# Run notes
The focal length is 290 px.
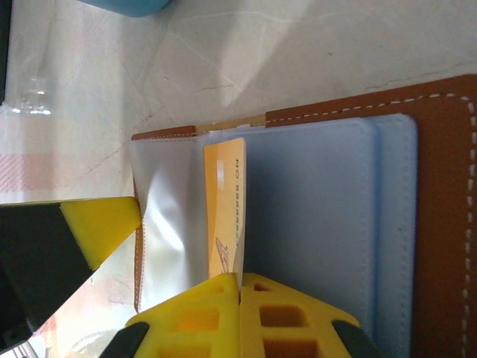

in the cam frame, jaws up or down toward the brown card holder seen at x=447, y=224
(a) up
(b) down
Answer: (a)
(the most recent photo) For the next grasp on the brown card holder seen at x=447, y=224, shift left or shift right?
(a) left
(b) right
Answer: (b)
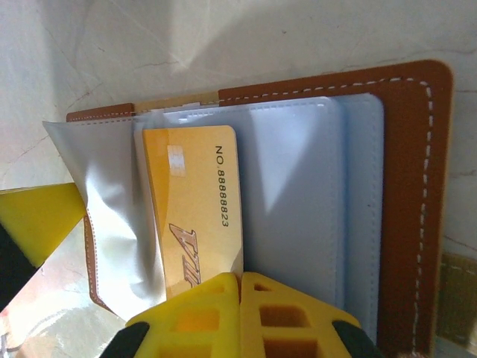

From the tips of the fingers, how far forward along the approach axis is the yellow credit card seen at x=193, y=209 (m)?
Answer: 0.013m.
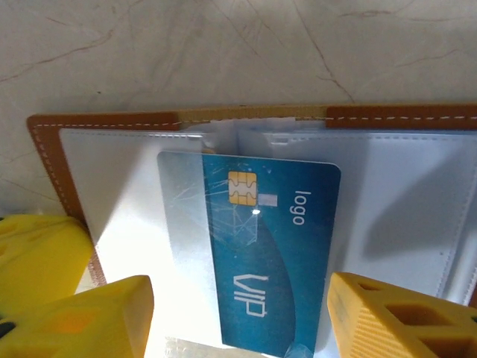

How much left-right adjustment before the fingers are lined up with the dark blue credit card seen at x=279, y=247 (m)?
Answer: 0.013m right.
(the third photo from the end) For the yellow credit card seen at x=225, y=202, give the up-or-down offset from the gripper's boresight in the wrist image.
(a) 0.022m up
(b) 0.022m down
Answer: (a)
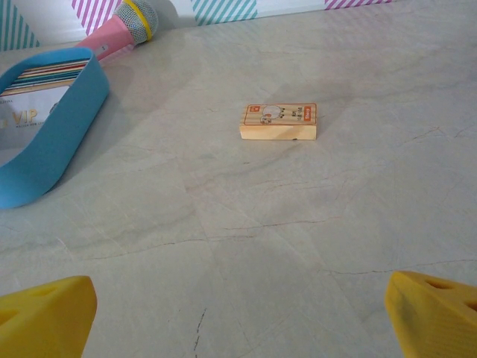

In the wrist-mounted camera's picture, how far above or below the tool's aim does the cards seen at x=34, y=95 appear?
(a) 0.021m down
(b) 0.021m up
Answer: (b)
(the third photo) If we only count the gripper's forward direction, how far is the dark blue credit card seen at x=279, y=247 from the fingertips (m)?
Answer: 0.010m.
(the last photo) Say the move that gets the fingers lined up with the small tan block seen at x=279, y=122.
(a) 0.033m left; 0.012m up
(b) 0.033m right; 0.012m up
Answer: (b)
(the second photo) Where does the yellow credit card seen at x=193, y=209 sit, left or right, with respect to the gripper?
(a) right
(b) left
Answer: (b)
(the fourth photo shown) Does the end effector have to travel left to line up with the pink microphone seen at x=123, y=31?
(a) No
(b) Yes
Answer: (b)
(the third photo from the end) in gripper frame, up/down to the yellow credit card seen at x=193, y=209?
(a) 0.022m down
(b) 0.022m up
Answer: (b)
